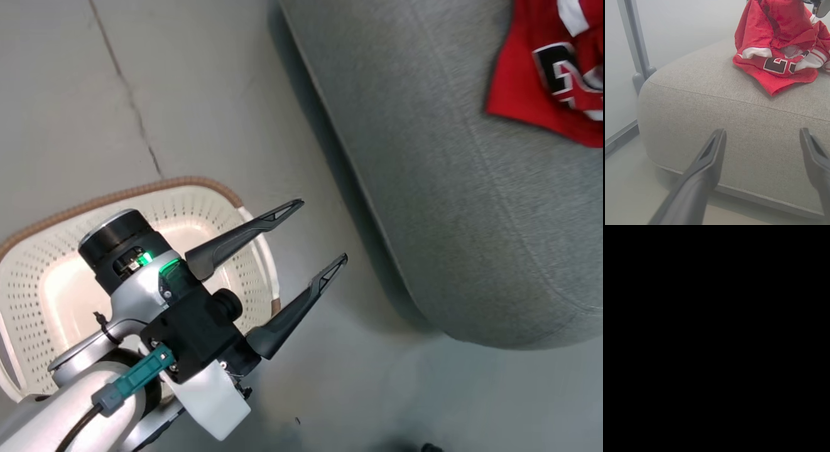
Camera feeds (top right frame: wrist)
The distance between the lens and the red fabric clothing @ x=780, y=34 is 0.33 metres.
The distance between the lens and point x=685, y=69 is 0.43 metres.
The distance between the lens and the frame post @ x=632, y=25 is 0.66 metres.
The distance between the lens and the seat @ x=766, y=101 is 0.32 metres.
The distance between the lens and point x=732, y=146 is 0.36 metres.
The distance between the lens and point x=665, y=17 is 0.77 metres.
